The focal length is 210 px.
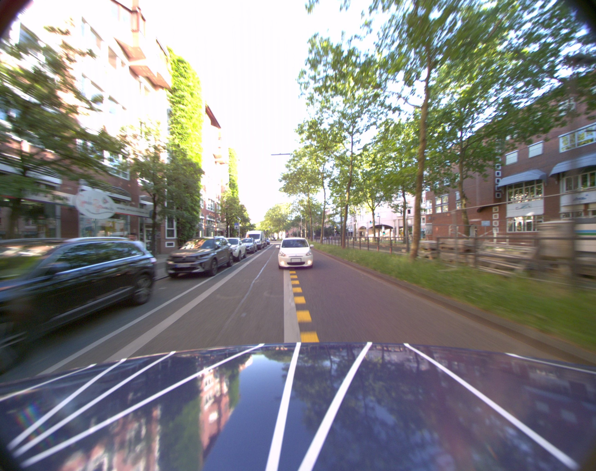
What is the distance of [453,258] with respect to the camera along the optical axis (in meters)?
7.71

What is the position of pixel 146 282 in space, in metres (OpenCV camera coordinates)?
(-3.89, 1.13, 5.32)

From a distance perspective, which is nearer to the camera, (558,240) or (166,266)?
(558,240)

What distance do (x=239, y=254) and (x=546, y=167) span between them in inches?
1402

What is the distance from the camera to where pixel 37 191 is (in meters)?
6.58

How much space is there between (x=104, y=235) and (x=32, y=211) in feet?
33.0

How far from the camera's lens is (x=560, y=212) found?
23174mm

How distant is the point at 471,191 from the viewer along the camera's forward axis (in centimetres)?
3420

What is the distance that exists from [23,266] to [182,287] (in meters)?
3.92

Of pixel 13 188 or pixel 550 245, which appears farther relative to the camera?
pixel 13 188

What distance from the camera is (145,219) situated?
58.7ft

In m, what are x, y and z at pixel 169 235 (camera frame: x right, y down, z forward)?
(-12.31, -0.19, 19.81)

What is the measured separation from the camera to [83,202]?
35.9 feet

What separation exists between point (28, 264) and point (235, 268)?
7895 millimetres

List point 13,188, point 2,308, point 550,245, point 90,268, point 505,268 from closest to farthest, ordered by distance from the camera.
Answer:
point 2,308 → point 90,268 → point 550,245 → point 505,268 → point 13,188

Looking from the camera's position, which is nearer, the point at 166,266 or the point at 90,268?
the point at 90,268

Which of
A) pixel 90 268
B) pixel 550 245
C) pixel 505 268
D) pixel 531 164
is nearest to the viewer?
pixel 90 268

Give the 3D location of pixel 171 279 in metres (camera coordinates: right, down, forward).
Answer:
(-5.03, 1.65, 8.23)

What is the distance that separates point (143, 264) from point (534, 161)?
3962 cm

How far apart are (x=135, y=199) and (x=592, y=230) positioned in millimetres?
23989

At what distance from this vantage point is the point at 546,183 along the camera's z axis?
24.3 metres

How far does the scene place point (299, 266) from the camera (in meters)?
10.1

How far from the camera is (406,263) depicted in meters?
7.99
